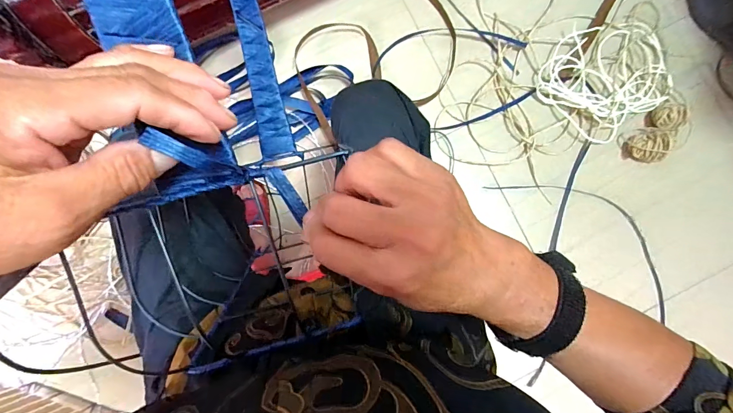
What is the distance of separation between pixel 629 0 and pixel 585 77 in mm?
248

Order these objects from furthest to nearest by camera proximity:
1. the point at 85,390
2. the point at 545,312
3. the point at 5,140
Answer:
the point at 85,390
the point at 545,312
the point at 5,140

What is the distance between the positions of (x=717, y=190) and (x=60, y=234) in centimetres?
143.1

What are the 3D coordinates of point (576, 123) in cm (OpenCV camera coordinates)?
(53.2, -21.0, 90.6)

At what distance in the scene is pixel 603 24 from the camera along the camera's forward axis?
0.912 m

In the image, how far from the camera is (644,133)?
88.5 cm

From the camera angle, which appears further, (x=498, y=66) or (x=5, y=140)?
(x=498, y=66)

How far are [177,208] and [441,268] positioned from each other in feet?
1.161

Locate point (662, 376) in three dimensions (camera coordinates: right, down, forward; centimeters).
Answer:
(19.3, 11.0, 23.5)

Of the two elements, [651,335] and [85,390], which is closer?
[651,335]

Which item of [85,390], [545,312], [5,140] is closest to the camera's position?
[5,140]

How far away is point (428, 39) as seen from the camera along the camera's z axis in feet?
2.964

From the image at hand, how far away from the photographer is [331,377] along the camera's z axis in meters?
0.220

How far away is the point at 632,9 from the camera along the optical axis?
0.918m

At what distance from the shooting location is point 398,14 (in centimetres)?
92.5

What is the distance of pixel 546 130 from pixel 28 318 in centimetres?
128.8

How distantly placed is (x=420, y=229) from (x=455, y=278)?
4.2 cm

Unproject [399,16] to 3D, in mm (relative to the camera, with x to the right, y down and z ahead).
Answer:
(87, -488, 925)

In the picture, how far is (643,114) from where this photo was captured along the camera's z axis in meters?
0.901

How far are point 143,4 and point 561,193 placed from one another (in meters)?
0.929

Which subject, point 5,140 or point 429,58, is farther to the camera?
point 429,58

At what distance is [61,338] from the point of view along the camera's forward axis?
2.824 ft

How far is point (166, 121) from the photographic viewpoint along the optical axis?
0.544 ft
